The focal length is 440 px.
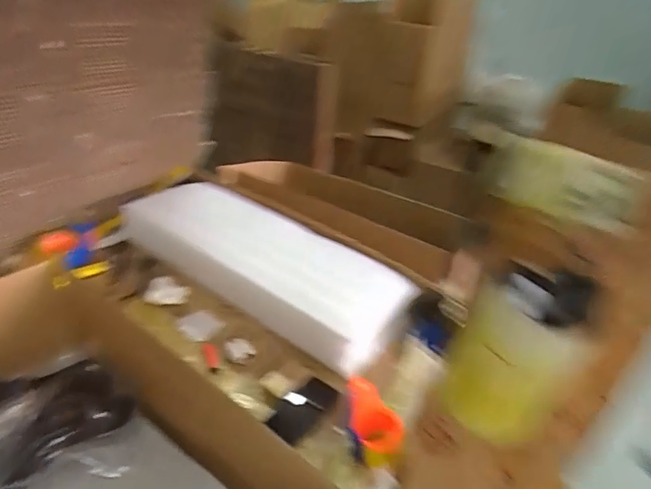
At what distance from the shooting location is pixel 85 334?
0.970 meters

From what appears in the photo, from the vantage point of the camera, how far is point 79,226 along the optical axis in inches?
46.20

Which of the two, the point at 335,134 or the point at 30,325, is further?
the point at 335,134

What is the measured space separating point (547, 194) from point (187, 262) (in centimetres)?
92.0

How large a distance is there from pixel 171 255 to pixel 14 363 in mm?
401

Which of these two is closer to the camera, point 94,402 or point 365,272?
point 94,402

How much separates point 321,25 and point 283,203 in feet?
5.127

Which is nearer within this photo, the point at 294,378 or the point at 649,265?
the point at 649,265

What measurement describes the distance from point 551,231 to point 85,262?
1.115 m

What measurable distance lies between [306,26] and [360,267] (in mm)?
1886

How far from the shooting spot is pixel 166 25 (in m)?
1.150

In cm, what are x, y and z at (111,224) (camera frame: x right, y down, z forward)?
(-59.2, -5.4, 121.6)

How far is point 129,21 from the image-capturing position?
110.2cm

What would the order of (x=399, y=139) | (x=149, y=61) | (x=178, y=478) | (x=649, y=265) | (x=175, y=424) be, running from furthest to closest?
(x=399, y=139), (x=149, y=61), (x=175, y=424), (x=178, y=478), (x=649, y=265)

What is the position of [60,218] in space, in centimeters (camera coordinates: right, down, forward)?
(-71.0, -7.1, 118.1)

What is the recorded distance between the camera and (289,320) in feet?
3.104

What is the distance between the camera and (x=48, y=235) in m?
1.129

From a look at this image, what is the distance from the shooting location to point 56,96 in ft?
3.466

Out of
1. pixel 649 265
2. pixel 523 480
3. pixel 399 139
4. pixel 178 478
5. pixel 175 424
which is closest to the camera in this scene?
pixel 649 265

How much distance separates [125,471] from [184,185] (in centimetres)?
78.4

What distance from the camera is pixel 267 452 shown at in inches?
26.67

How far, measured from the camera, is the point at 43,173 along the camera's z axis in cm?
109.0

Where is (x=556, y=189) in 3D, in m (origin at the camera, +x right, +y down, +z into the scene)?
(0.183, -0.043, 0.348)
